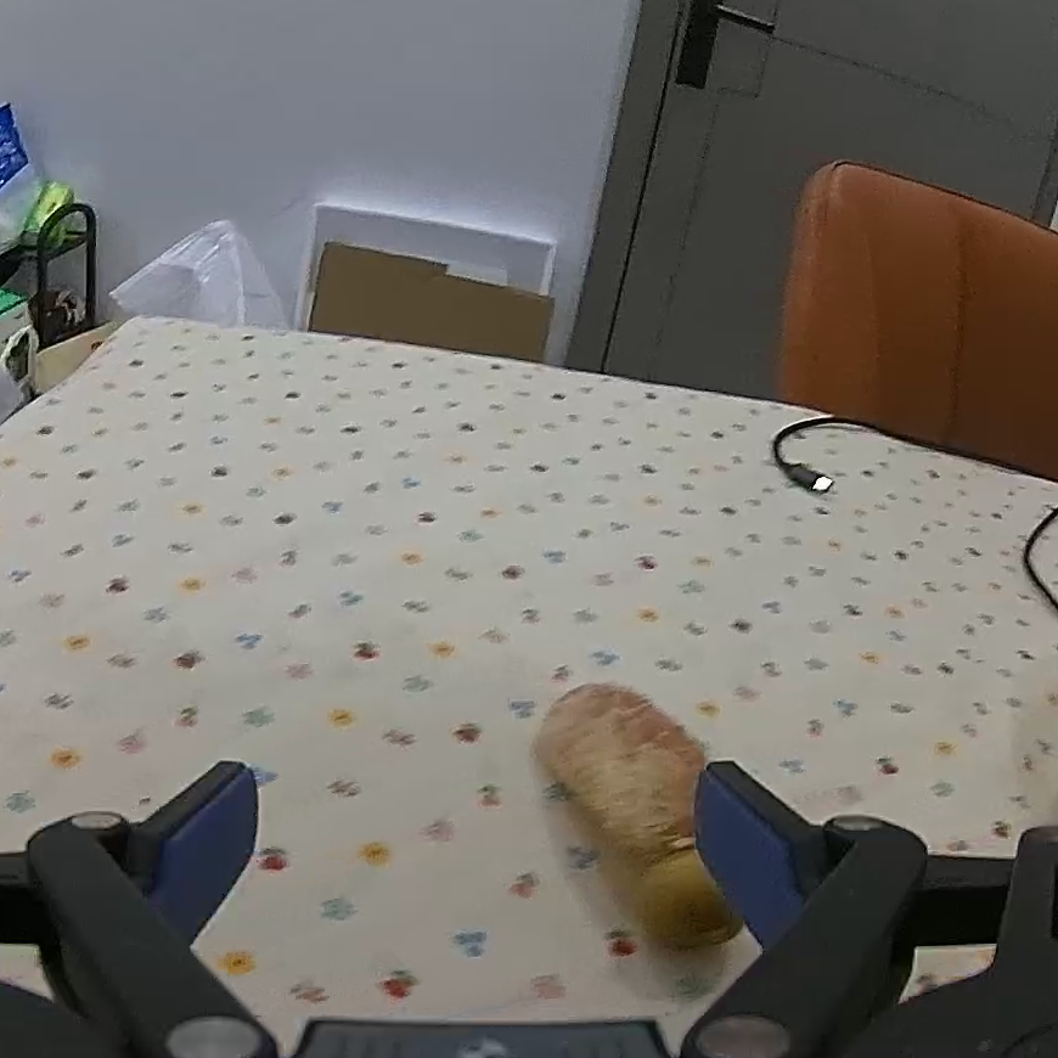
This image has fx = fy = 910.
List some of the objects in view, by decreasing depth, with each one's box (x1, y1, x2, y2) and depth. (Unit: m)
cardboard box: [308, 242, 552, 361]; 1.601 m
cardboard box: [33, 321, 120, 394]; 1.537 m
white plastic bag: [112, 220, 293, 328]; 1.462 m

